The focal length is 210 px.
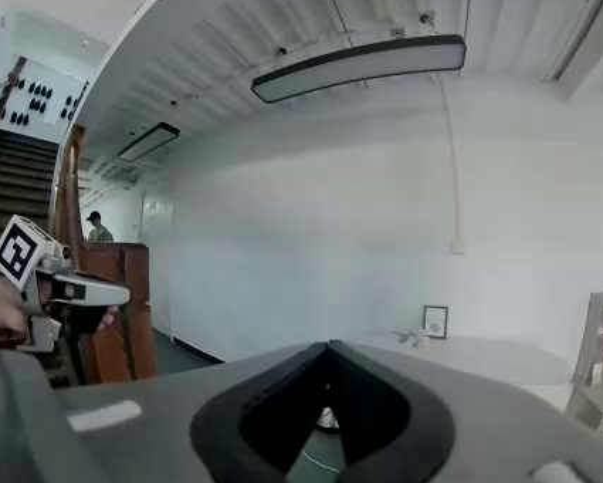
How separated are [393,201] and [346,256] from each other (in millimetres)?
492

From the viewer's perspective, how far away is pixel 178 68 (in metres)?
1.240

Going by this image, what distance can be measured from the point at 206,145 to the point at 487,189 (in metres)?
2.654

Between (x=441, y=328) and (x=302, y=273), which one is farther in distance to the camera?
(x=302, y=273)

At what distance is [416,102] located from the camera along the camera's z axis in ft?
4.030

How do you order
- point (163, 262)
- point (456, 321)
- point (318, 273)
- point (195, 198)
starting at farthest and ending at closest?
1. point (163, 262)
2. point (195, 198)
3. point (318, 273)
4. point (456, 321)

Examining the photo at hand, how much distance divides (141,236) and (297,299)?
2751mm

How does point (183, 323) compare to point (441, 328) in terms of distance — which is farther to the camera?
point (183, 323)

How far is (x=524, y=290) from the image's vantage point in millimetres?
888

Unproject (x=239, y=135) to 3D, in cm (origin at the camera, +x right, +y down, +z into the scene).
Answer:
(-64.1, -104.8, 198.9)

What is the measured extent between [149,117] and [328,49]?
189.1 cm

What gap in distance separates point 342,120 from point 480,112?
1.011 metres

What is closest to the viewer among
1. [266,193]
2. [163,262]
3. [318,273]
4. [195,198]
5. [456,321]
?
[456,321]

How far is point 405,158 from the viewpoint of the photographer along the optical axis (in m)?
1.272

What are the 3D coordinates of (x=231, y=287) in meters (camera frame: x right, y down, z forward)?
(-0.643, 0.424, 1.932)

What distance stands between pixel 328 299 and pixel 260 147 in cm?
143.6

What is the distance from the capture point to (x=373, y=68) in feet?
2.831

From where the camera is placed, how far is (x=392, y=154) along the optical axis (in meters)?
1.312

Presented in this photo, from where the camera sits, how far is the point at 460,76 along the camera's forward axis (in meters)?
1.062

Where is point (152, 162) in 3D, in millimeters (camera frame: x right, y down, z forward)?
(-2066, -1054, 2573)

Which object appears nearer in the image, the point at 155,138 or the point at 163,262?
the point at 155,138

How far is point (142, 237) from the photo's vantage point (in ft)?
9.384

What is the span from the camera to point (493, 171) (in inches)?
39.22
